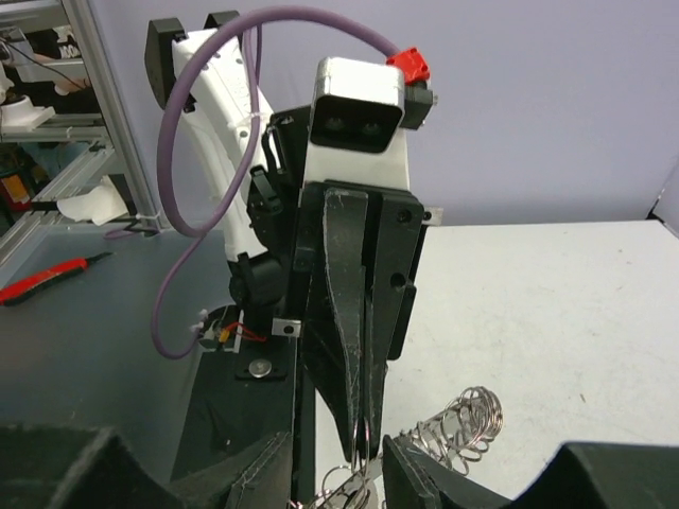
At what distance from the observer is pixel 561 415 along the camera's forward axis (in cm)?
49.4

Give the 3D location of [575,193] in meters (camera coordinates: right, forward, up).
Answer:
(0.498, 0.866, 0.124)

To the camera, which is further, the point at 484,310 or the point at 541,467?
the point at 484,310

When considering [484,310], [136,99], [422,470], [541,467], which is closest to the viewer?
[422,470]

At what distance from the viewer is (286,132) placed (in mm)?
267

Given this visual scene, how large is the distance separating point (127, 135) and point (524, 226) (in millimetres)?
729

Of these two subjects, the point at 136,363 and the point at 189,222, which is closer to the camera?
the point at 136,363

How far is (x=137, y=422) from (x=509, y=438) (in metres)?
0.44

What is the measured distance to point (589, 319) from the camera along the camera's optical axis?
1.989ft

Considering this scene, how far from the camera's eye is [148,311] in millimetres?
651

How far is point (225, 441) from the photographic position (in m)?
0.48

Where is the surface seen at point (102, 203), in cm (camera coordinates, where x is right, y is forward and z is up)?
(-50.7, 89.4, 10.7)

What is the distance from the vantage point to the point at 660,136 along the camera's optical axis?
0.79 m

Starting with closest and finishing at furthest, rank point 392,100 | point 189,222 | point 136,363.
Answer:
point 392,100, point 136,363, point 189,222

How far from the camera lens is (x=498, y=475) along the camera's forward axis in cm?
44.6

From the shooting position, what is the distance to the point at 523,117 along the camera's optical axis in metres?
0.76

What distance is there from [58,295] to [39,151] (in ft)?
2.63

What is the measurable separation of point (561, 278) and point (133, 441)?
2.168 feet

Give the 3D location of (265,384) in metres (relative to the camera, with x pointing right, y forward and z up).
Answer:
(-0.092, 0.537, -0.170)

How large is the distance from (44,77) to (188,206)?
336mm

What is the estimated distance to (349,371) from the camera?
0.580 ft

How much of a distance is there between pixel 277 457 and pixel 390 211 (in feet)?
0.41

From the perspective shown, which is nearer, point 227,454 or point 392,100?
point 392,100
